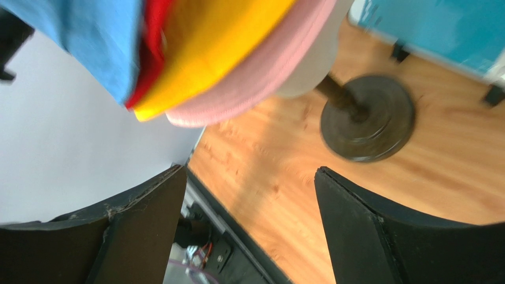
Prompt: Can you tell how far the pink brim @ (260, 77) is from the camera?
Options: 17.3cm | 8.1cm
Response: 17.3cm

Prompt: If I wanted my jaws lined up with the pink brim @ (260, 77), how far would I slide sideways?
Response: 0.8cm right.

